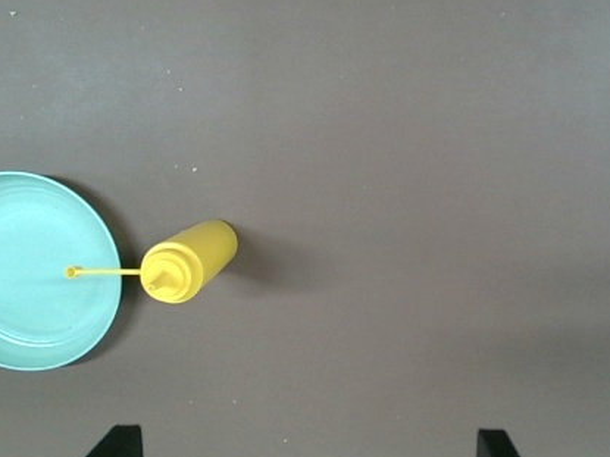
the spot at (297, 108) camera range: 54.8 cm.
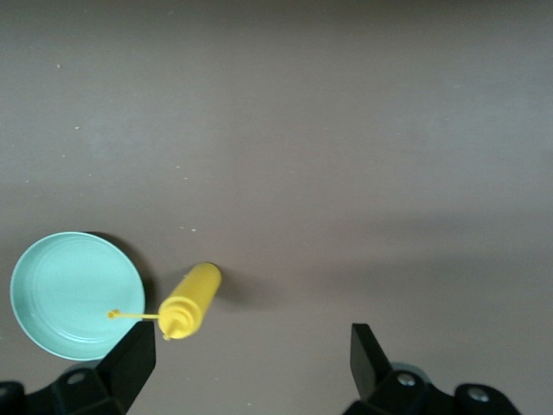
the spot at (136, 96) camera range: 47.6 cm.
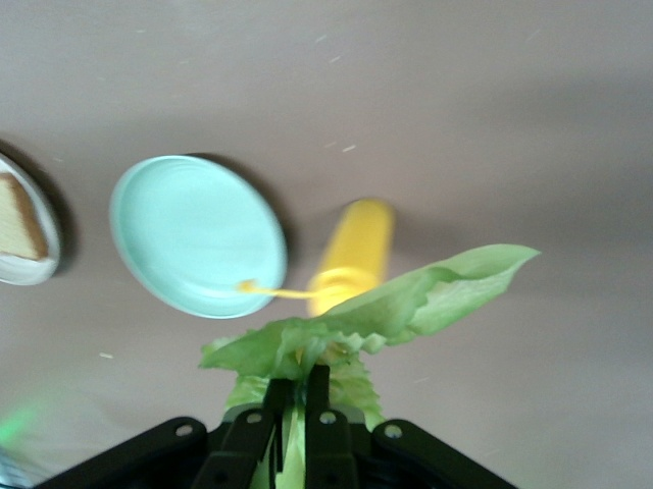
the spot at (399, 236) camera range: 39.9 cm.
